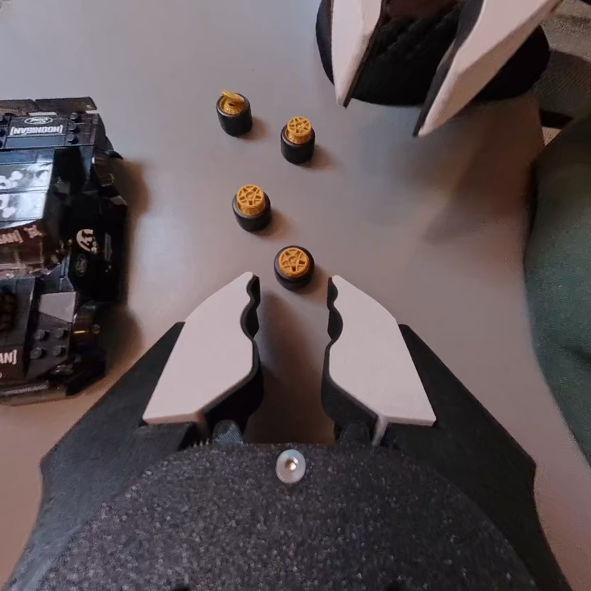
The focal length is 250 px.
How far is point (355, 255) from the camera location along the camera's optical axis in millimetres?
162

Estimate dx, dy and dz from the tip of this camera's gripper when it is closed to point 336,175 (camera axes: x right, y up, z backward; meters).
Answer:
(0.031, 0.076, -0.034)

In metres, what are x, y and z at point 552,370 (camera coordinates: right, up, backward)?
(0.149, -0.044, -0.144)

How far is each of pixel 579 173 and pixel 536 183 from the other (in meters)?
0.029

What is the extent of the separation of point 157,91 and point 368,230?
0.193m

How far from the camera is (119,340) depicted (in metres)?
0.141

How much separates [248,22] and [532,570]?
0.341m

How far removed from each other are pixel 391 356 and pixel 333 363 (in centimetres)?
1.9

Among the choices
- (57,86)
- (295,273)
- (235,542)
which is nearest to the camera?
(235,542)

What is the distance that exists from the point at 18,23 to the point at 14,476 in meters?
0.332

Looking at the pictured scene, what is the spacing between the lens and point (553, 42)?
3.658 ft

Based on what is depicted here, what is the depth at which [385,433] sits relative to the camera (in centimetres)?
6.2

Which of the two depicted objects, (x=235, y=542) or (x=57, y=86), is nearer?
(x=235, y=542)

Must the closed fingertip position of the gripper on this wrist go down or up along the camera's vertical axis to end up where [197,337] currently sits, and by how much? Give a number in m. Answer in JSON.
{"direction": "down", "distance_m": 0.024}

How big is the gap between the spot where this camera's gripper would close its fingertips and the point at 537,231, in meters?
0.162

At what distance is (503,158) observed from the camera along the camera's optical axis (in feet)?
0.617

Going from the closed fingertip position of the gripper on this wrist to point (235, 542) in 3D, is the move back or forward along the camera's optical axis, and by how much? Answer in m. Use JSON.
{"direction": "back", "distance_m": 0.104}

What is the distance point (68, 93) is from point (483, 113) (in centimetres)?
32.2

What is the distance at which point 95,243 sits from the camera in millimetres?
139

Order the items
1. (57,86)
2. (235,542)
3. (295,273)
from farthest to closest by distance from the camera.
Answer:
(57,86) → (295,273) → (235,542)

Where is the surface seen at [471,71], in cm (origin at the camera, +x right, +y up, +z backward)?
(6.3, 8.0, -8.8)

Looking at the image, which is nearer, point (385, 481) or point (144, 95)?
point (385, 481)

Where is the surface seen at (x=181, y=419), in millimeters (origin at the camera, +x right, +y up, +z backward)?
(-28, -30, -61)

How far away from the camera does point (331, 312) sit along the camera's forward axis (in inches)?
4.01

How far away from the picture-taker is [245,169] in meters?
0.176

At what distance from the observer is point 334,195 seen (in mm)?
173

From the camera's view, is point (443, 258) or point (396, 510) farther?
point (443, 258)
